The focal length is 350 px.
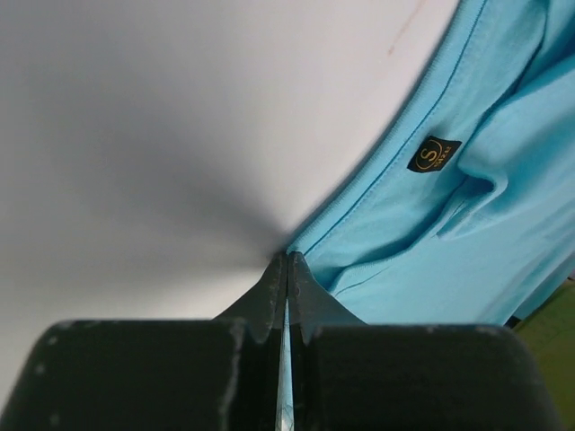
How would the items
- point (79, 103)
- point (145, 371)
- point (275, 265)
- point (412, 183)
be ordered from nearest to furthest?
1. point (145, 371)
2. point (79, 103)
3. point (275, 265)
4. point (412, 183)

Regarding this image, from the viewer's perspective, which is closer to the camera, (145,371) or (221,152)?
(145,371)

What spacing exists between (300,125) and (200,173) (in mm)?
35

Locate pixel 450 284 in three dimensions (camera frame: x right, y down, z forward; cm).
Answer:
(13.2, 5.4, 28.9)

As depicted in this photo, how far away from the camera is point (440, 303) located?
0.309 m

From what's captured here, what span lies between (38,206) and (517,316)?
680 mm

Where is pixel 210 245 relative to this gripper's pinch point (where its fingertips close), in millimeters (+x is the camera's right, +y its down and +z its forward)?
(-26, -8, -27)

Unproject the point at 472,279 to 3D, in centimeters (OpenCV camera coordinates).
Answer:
(16.3, 5.5, 31.4)

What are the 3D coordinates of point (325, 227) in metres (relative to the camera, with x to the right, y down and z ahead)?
(0.015, 0.004, 0.149)

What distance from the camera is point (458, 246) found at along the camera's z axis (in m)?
0.241

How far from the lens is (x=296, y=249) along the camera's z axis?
14.9 cm

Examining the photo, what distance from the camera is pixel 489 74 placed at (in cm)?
14.4

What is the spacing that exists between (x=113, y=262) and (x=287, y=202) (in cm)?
6.1

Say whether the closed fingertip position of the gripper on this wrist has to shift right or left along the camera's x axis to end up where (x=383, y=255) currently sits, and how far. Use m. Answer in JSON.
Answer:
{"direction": "right", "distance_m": 0.052}

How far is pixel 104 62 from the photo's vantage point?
7.3cm

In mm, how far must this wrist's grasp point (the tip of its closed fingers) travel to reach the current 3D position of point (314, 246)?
14

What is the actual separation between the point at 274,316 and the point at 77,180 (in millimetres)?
58

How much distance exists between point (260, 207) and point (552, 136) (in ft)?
0.557

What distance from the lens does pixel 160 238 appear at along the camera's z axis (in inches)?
4.30

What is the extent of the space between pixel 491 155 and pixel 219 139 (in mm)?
145

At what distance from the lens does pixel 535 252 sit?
0.383m

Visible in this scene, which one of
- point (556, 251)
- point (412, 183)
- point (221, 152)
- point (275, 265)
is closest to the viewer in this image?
point (221, 152)

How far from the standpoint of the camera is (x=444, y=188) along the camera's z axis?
0.594 feet

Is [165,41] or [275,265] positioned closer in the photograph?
[165,41]

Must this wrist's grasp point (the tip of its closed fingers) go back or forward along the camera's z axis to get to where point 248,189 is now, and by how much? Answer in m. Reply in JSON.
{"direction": "back", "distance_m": 0.033}

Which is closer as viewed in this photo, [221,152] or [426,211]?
[221,152]

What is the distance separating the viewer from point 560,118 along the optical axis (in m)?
0.181
